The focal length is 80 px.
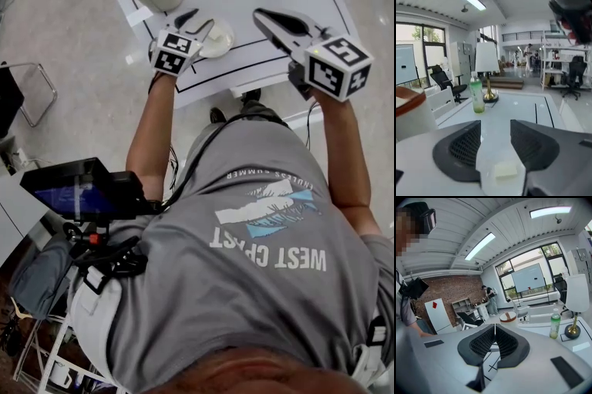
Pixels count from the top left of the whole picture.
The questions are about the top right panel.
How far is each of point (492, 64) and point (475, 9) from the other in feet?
10.154

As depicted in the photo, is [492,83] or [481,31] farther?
[481,31]

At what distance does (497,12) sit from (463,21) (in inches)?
64.67

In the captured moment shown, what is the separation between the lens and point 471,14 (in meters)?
2.071

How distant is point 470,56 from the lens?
3.175 m

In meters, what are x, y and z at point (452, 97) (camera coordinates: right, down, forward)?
(-0.387, 0.006, 0.742)

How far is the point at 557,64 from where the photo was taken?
8.602 feet

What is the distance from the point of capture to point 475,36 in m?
3.804

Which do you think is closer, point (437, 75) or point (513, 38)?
point (437, 75)

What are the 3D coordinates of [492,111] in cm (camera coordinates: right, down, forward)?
(-1.0, 7.3, 45.8)

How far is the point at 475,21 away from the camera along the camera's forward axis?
2.619 meters

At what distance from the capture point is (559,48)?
1823mm

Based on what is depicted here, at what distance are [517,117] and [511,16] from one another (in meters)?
3.805

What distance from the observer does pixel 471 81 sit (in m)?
0.378

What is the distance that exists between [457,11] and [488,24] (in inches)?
56.93

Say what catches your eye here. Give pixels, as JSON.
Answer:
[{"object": "white plate", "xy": [497, 190]}]

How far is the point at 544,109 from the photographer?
1.376ft

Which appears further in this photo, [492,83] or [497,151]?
[492,83]
